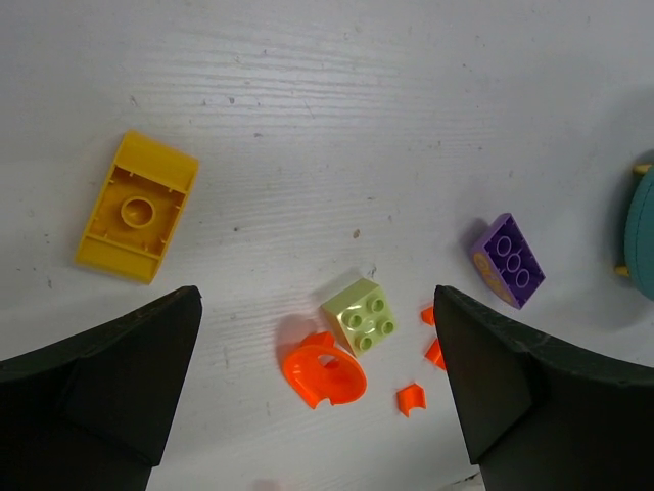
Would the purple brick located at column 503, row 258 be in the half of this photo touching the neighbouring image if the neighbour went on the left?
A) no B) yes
A) no
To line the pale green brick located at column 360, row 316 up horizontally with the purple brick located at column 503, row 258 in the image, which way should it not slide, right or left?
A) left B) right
A) left
